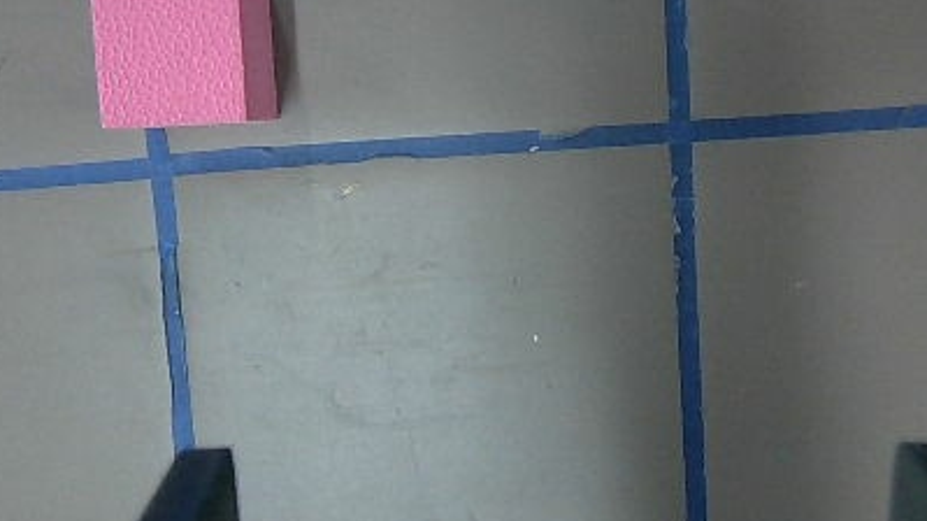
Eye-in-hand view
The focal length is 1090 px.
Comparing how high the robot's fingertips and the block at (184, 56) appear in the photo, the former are lower.
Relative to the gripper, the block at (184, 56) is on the left.
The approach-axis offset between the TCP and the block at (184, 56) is 28.6cm.
